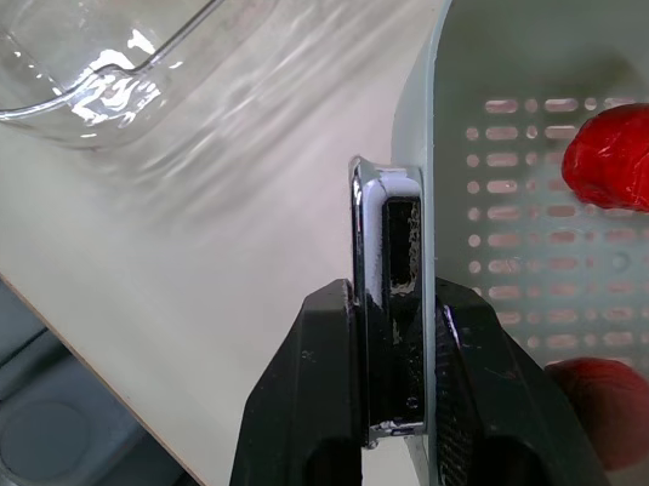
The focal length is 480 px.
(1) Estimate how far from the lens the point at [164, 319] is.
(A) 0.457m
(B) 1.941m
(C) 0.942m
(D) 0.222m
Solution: (D) 0.222m
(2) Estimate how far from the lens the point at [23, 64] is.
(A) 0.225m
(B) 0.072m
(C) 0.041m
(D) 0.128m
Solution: (A) 0.225m
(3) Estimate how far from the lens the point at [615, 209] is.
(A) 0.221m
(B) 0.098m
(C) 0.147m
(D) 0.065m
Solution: (C) 0.147m
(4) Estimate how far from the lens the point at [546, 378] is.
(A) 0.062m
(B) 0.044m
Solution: (A) 0.062m
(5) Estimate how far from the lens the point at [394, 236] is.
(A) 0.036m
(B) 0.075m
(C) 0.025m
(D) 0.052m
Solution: (B) 0.075m
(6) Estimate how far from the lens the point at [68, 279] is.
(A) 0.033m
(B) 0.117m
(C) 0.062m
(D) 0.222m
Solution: (D) 0.222m
